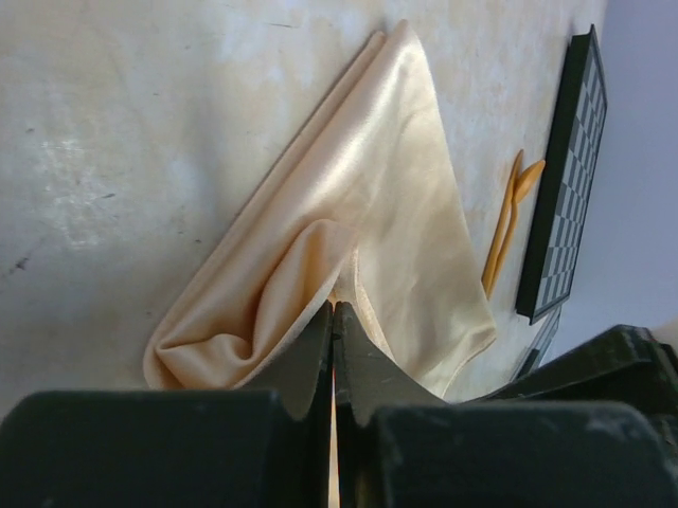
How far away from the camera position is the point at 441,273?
10.31 inches

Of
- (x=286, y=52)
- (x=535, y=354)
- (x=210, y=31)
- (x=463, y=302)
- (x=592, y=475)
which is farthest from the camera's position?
(x=535, y=354)

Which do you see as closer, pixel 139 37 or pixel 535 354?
pixel 139 37

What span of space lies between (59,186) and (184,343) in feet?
0.173

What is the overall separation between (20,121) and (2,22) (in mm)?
17

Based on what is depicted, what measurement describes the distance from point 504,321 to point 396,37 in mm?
373

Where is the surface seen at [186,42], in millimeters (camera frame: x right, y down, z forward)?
(-38, -53, 113)

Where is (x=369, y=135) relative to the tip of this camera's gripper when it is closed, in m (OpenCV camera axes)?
(0.013, -0.064, 0.024)

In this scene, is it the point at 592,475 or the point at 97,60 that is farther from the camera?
the point at 97,60

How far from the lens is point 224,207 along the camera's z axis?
0.438 ft

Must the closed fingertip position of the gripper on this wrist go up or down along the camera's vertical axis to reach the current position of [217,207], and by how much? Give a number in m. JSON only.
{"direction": "up", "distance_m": 0.033}

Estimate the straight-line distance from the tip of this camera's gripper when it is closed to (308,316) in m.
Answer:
0.026

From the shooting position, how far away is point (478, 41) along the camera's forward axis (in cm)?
27.2

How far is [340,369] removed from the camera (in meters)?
0.092

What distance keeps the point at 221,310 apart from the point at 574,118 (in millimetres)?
470

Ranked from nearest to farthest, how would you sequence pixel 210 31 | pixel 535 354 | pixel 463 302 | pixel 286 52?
pixel 210 31, pixel 286 52, pixel 463 302, pixel 535 354

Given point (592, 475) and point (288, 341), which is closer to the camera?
point (592, 475)

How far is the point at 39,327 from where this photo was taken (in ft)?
0.318

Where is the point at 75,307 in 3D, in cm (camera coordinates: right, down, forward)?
(-6.0, 1.2, 10.2)

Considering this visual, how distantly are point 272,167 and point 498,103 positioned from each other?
236 mm

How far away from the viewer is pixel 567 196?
1.739ft

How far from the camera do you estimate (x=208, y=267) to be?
0.132m

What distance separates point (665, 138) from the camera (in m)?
0.697

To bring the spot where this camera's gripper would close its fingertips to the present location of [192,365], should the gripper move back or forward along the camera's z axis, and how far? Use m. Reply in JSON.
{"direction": "back", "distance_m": 0.029}

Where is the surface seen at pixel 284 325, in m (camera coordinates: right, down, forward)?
(-0.016, 0.021, 0.132)

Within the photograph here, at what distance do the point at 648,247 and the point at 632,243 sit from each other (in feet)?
0.075

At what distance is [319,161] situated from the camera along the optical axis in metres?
0.157
